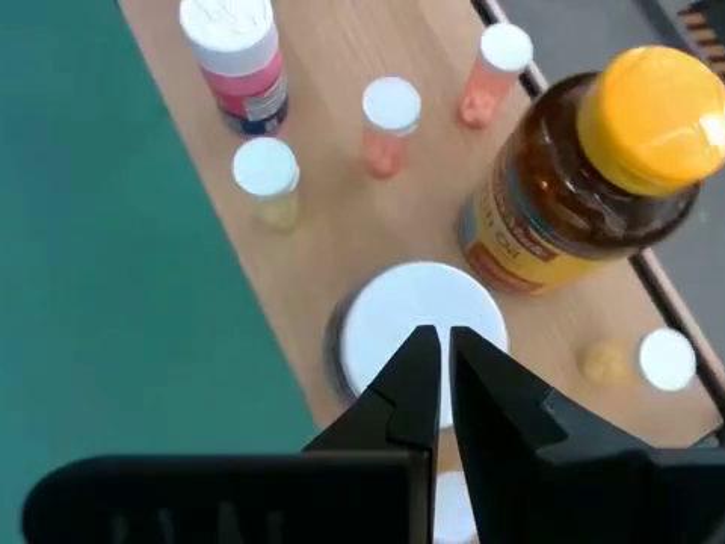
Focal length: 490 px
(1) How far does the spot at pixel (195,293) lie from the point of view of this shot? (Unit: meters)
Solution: about 0.408 meters
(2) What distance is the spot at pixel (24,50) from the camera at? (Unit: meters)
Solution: about 0.443 meters
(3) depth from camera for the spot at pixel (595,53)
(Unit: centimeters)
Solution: about 143.2 centimeters
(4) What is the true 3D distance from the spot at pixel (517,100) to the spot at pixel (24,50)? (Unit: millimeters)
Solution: about 420 millimeters
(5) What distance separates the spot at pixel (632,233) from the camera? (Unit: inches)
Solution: about 6.5 inches
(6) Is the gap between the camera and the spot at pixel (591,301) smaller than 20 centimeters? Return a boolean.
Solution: false
